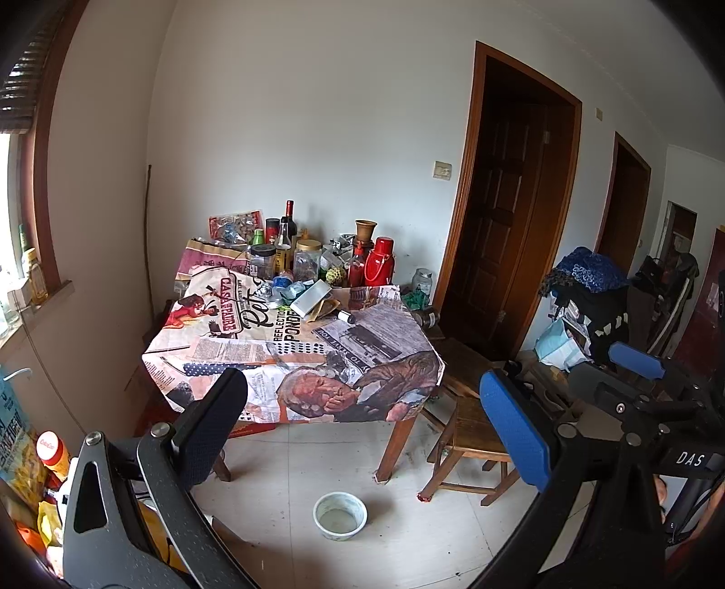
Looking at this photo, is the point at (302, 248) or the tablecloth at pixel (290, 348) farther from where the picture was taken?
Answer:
point at (302, 248)
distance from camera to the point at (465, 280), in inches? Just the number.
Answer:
90.7
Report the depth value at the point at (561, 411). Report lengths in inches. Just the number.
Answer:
50.7
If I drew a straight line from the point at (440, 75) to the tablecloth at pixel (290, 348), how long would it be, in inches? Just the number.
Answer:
51.6
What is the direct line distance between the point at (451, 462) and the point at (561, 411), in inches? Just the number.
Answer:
42.4
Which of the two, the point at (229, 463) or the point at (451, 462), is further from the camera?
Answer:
point at (229, 463)
